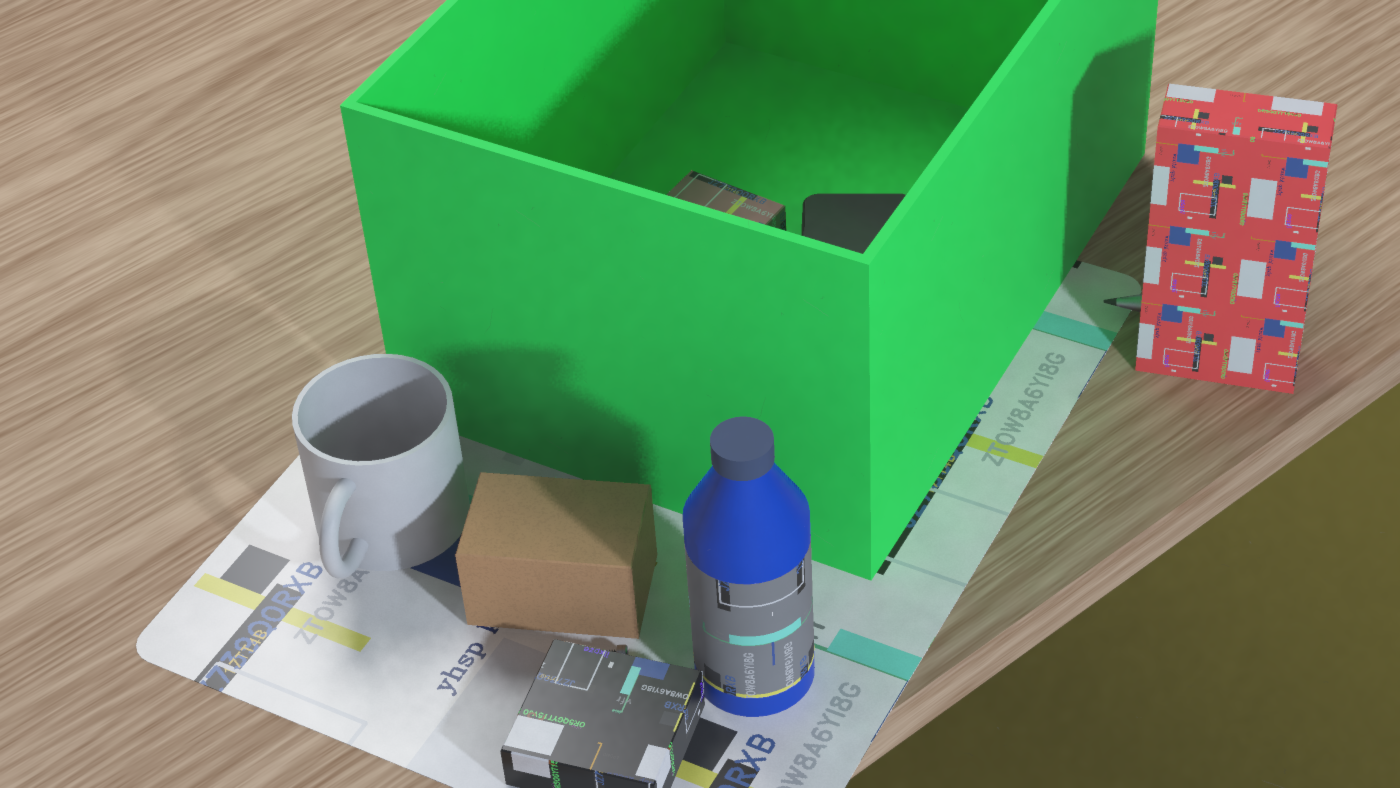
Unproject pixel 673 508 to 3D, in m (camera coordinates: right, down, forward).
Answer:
(-0.014, 0.062, 1.384)

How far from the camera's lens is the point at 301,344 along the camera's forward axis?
1501 mm

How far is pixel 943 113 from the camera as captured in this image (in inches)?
63.99

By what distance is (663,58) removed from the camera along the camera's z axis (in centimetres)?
161.6

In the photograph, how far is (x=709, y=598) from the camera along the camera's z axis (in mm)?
1226

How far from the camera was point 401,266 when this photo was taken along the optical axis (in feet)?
4.471

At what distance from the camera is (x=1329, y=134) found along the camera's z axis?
131.4 cm

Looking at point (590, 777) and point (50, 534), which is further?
point (50, 534)

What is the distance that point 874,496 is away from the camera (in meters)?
1.302

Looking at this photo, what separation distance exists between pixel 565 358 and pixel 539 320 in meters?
0.026

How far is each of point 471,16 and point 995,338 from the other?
0.340 m

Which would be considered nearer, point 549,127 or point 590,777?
point 590,777

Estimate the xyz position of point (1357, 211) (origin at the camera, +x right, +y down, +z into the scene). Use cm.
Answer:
(39.9, -11.1, 154.0)

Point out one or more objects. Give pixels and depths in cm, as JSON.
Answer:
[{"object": "box", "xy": [1232, 235], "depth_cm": 136.2}]

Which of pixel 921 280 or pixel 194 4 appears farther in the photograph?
pixel 194 4

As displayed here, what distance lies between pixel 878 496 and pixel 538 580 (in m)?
0.180

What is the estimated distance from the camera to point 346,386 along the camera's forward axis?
54.15 inches

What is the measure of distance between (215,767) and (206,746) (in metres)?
0.015
